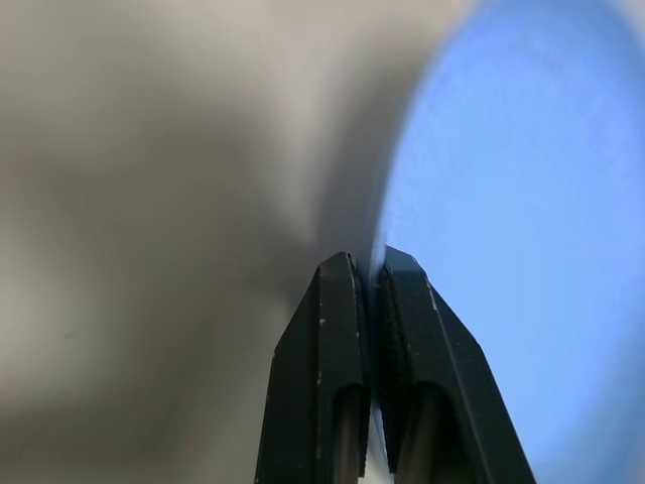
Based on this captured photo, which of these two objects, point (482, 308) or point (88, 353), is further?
point (482, 308)

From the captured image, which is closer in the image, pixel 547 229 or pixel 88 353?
pixel 88 353

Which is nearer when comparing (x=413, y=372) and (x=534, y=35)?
(x=413, y=372)

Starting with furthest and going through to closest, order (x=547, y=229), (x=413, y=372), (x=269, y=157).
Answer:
(x=547, y=229) > (x=269, y=157) > (x=413, y=372)

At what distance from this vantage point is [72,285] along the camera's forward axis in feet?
0.269

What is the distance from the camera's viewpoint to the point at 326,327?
67 mm

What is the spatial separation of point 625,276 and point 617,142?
6.1cm

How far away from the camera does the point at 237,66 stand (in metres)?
0.110

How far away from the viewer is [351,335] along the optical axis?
66 mm

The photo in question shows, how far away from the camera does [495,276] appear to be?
0.133 metres

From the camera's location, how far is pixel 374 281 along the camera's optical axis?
83mm

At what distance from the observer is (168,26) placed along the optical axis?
9.9 centimetres

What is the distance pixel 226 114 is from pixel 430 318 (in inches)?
2.89

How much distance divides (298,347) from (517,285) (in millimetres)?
105

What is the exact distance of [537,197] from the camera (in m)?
0.149

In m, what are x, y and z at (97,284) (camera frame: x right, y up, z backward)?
(-0.047, -0.009, -0.084)

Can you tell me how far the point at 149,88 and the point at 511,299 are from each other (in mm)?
129

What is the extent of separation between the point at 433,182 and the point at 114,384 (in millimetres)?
97

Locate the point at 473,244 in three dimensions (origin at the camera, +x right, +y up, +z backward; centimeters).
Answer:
(5.0, -0.1, -12.8)

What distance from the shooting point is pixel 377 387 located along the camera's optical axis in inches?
2.95

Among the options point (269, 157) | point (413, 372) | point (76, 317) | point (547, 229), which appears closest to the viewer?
point (413, 372)

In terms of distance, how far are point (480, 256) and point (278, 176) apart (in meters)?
0.070

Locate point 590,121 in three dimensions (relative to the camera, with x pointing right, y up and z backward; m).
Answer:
(0.110, 0.048, -0.159)
